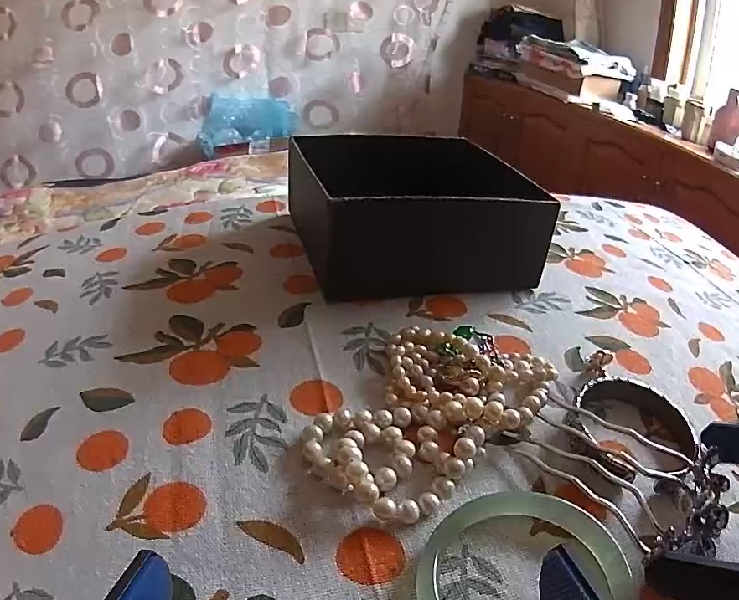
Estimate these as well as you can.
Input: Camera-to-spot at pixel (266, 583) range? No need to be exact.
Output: About 133 millimeters.
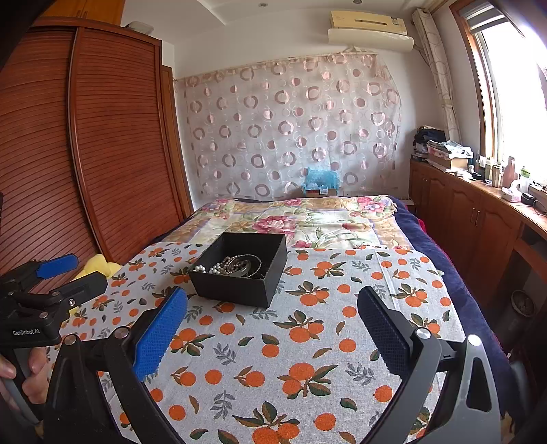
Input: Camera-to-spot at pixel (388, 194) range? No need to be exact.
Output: About 1973 millimeters.
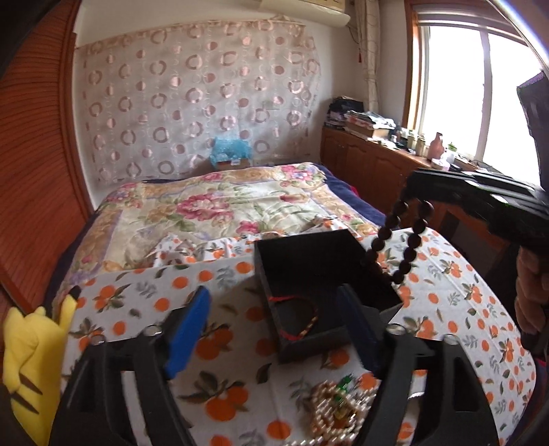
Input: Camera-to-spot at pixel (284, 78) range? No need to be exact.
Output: About 1601 millimeters.
